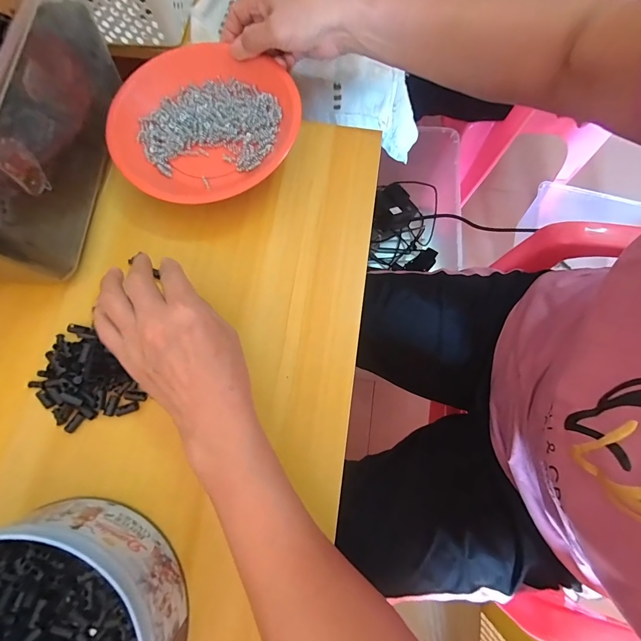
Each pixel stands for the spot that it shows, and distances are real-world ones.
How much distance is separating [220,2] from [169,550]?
675mm

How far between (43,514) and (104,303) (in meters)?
0.167

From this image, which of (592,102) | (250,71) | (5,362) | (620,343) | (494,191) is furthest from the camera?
(494,191)

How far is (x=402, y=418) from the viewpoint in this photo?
900mm

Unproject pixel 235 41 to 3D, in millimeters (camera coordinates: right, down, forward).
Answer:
(-90, -298, 357)

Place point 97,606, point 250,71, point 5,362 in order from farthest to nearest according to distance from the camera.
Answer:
1. point 250,71
2. point 5,362
3. point 97,606

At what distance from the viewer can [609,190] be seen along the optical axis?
2.607ft

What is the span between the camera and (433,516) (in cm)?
39.6

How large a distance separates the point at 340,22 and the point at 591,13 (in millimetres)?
208

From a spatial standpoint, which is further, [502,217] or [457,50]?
[502,217]

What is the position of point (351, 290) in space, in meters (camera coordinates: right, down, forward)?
(0.032, -0.031, 0.343)

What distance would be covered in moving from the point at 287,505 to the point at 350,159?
0.351 m

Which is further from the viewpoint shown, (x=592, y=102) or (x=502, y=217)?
(x=502, y=217)

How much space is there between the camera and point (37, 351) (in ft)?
1.052

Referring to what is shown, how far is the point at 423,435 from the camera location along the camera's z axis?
47.4 centimetres

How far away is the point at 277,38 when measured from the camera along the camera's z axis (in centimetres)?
33.0

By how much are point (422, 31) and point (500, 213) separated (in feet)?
2.661

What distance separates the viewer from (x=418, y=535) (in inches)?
15.00

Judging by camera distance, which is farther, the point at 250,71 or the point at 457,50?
the point at 250,71

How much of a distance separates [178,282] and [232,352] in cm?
7.0

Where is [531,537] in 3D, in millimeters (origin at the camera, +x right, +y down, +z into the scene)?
(216, 223, 343)

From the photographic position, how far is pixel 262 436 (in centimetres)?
23.2

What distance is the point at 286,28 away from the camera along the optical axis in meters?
0.326
